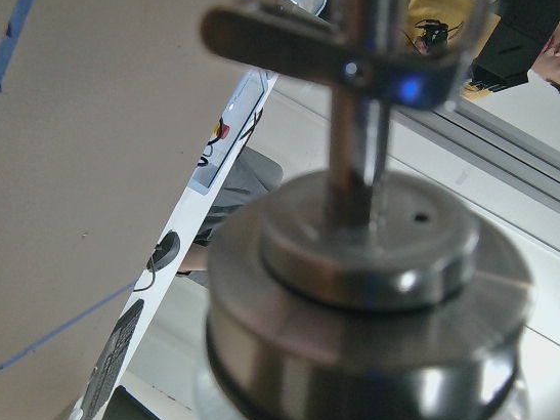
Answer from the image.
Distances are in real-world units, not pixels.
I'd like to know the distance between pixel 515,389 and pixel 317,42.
About 9.8 cm.
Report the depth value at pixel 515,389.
About 11.9 cm.
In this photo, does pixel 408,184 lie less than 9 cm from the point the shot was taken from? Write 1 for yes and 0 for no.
0
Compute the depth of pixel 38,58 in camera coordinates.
About 26.4 cm.
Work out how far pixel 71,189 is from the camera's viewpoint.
About 37.6 cm.
